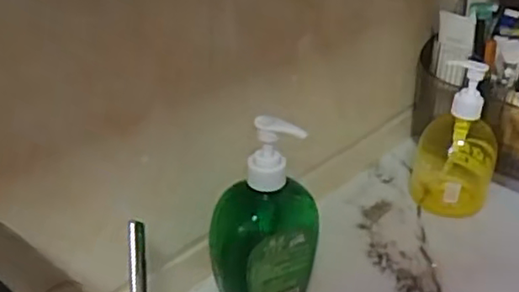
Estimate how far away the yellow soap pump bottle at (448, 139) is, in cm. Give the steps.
Opposite edges: (479, 61), (444, 217)
Actual size ≈ 17.2 cm
Apparent size = √((479 - 444)² + (217 - 61)²) = 160 px
Focal length ≈ 620 px
Depth = focal length · actual size / apparent size = 620 · 17.2 / 160 = 66.7 cm
